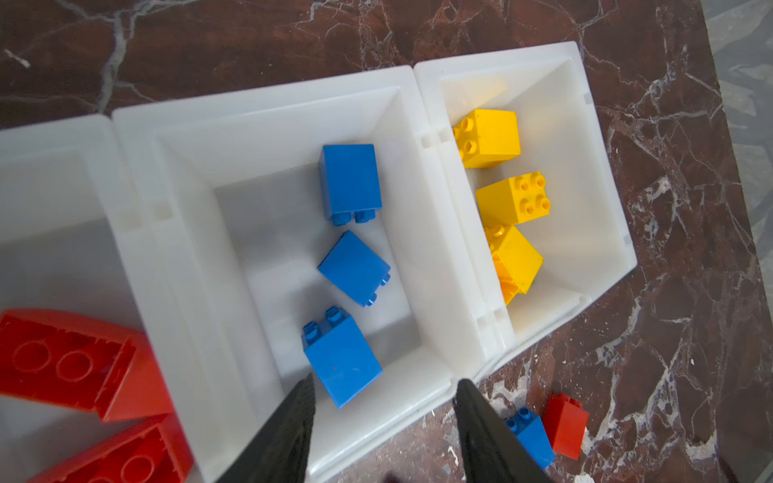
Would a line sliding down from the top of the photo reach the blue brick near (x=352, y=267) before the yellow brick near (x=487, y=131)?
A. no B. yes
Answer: A.
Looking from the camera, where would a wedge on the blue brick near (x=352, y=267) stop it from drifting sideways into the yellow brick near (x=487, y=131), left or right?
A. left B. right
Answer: B.
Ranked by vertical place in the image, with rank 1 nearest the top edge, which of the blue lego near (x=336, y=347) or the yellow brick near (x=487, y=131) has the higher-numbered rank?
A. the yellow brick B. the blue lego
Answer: B.
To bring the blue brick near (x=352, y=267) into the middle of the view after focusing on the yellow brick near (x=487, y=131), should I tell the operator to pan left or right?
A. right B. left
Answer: B.
